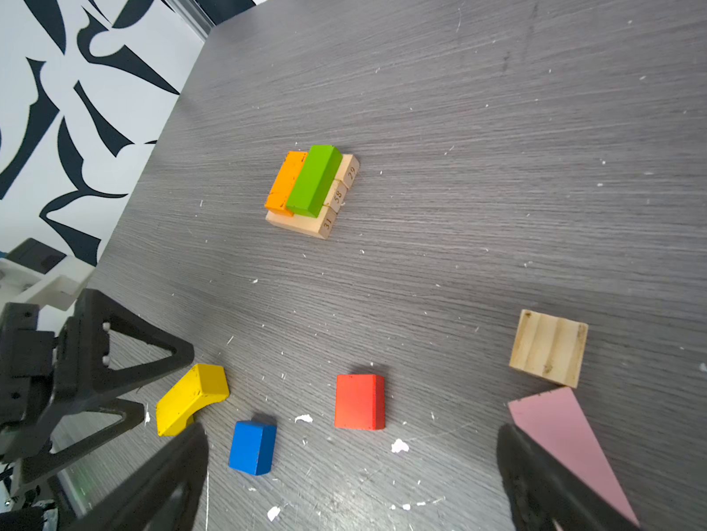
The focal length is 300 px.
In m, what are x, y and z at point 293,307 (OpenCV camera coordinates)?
(-0.053, 0.035, 0.263)

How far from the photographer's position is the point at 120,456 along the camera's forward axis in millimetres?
324

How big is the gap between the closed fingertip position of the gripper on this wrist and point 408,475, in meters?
0.107

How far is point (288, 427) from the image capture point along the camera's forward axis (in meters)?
0.226

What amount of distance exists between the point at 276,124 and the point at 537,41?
0.283 metres

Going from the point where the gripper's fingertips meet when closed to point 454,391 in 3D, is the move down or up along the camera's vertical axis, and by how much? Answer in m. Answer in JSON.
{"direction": "down", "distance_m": 0.019}

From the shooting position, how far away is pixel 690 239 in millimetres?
142

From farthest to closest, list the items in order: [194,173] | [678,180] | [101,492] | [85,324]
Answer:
[194,173] → [101,492] → [85,324] → [678,180]

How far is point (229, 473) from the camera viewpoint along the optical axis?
0.242 metres

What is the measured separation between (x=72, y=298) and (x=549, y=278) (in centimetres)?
32.6

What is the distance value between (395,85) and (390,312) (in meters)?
0.207

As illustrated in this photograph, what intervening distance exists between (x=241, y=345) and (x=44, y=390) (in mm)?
132

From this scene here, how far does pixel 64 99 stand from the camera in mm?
514

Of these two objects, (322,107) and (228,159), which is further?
(228,159)

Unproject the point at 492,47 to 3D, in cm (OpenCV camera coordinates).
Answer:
(11.3, -16.6, 24.2)

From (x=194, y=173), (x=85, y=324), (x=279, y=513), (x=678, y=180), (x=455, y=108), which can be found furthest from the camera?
(x=194, y=173)

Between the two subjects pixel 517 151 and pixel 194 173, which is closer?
pixel 517 151

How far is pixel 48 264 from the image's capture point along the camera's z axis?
219mm

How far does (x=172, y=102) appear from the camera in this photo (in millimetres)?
643

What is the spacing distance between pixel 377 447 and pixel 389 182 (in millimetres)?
186

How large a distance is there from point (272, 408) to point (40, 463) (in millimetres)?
135

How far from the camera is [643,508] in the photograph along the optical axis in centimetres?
12.3

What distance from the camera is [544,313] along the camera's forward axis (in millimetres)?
163

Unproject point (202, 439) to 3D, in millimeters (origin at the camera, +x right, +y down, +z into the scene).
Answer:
(-45, 48, 89)

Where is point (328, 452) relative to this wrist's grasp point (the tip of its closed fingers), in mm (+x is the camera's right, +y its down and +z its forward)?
(-17, 69, 110)

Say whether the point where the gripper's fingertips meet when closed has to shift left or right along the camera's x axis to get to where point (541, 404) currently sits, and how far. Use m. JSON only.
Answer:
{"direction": "right", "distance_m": 0.090}

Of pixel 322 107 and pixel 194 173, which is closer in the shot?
pixel 322 107
